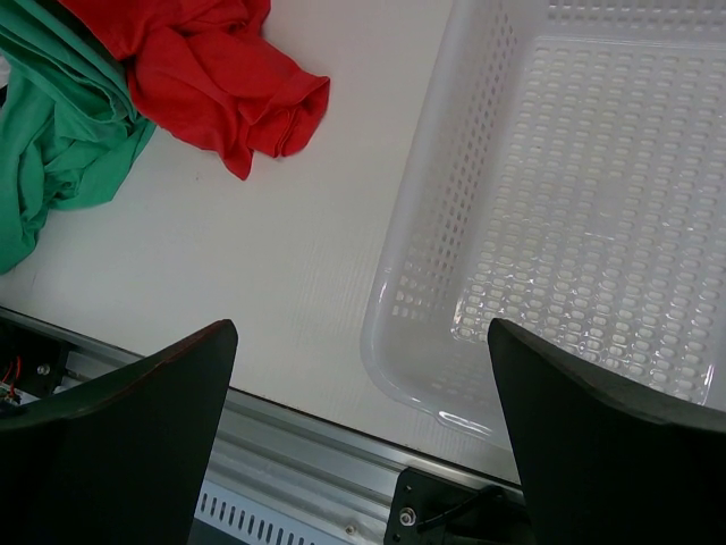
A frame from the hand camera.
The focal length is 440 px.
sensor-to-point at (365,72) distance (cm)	43.0
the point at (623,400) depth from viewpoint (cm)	8.1
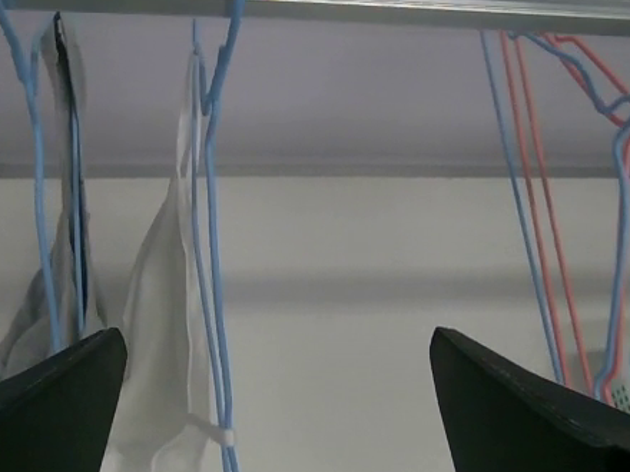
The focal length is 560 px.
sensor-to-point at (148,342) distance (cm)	51.7
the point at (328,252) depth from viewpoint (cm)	73.5
